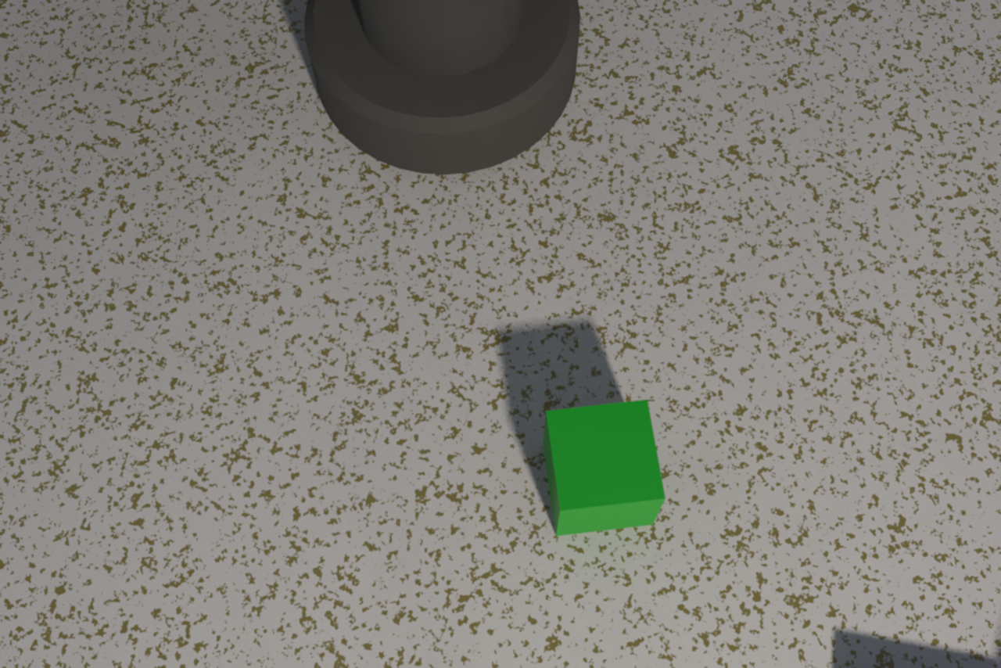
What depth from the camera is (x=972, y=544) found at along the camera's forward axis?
1.211 ft

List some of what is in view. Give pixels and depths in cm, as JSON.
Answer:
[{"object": "cube", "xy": [602, 467], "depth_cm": 34.7}]

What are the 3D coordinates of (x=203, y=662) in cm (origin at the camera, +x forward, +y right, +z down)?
(35.5, -9.3, 10.3)

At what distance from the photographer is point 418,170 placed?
1.380ft

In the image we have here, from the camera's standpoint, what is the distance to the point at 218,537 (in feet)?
1.218

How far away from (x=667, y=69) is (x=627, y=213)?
2.68 inches

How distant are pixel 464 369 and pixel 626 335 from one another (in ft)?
0.193

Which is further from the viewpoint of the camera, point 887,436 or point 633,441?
point 887,436

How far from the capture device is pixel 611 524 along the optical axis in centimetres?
36.5

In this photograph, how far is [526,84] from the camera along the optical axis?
0.401 m

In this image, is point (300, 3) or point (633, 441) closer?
point (633, 441)

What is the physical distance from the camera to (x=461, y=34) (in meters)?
0.383

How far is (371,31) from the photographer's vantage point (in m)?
0.399

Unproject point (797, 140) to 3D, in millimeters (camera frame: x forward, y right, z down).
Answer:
(432, 113, -74)

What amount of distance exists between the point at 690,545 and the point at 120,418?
0.649 ft

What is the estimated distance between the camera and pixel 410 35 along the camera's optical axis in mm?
384

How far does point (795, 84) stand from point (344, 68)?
176mm

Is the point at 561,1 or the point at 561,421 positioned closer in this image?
the point at 561,421
